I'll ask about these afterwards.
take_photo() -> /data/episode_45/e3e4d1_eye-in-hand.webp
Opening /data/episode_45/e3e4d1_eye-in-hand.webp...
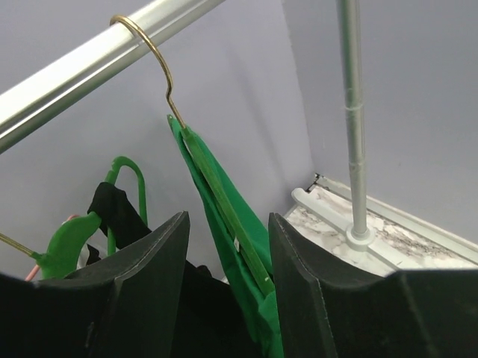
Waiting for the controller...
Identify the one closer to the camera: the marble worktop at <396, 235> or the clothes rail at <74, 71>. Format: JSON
{"answer": "clothes rail"}
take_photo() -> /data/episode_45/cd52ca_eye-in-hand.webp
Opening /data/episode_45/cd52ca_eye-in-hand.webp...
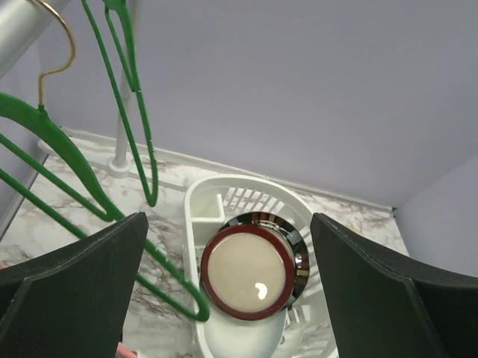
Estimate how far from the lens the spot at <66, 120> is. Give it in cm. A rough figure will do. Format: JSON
{"answer_cm": 78}
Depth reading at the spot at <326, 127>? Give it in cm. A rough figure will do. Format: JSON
{"answer_cm": 80}
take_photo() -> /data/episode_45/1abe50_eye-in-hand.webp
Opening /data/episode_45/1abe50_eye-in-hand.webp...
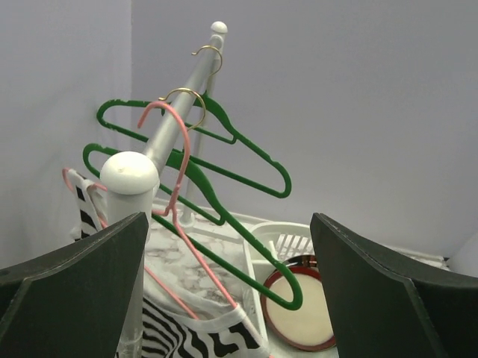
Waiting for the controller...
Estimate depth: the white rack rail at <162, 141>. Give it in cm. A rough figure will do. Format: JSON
{"answer_cm": 23}
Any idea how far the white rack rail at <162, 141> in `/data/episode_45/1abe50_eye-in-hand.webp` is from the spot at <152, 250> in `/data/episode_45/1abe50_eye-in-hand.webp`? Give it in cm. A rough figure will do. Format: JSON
{"answer_cm": 64}
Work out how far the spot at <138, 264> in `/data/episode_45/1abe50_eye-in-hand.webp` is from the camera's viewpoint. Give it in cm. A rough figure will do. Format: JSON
{"answer_cm": 14}
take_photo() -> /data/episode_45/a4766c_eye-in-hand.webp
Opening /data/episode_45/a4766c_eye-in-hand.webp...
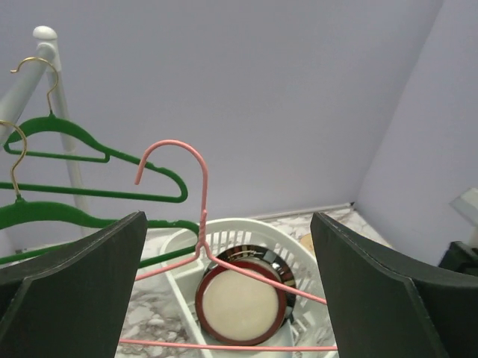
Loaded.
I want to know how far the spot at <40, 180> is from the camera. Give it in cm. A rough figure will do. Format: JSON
{"answer_cm": 73}
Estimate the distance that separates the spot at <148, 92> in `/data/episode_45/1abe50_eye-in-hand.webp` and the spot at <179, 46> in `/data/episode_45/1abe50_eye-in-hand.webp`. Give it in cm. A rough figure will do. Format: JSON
{"answer_cm": 15}
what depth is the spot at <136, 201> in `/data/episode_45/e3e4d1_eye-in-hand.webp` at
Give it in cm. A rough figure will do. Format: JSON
{"answer_cm": 44}
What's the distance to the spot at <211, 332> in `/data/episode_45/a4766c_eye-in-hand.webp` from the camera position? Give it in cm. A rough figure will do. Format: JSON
{"answer_cm": 59}
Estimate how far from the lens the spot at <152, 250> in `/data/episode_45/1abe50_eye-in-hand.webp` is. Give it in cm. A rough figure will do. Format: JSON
{"answer_cm": 80}
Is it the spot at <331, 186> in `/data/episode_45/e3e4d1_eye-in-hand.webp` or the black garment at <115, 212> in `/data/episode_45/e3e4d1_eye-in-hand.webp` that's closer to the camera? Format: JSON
{"answer": "black garment at <115, 212> in `/data/episode_45/e3e4d1_eye-in-hand.webp`"}
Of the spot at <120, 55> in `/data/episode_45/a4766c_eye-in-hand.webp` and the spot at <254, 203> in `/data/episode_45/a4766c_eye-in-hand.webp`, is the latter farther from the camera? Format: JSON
{"answer": true}
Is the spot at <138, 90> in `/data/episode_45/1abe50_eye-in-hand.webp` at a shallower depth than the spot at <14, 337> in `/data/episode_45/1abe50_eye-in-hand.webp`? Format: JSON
{"answer": false}
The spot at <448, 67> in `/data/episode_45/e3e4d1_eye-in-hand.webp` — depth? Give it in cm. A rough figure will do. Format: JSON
{"answer_cm": 38}
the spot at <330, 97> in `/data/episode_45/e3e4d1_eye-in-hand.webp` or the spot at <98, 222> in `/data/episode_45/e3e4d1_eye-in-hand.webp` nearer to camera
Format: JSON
{"answer": "spot at <98, 222> in `/data/episode_45/e3e4d1_eye-in-hand.webp`"}
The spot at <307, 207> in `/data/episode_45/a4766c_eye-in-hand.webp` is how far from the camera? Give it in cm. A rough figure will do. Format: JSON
{"answer_cm": 113}
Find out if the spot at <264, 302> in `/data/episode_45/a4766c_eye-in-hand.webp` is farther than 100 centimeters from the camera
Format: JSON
{"answer": false}
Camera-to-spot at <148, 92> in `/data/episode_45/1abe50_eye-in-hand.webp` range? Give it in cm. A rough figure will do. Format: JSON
{"answer_cm": 78}
